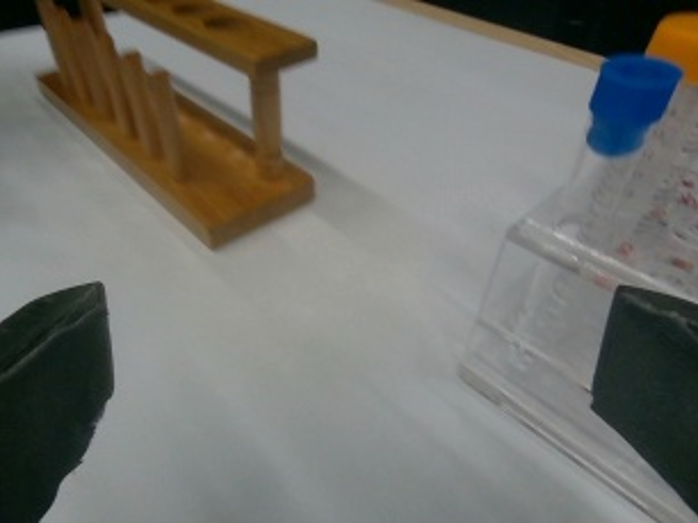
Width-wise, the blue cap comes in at 15mm.
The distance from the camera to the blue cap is 112mm.
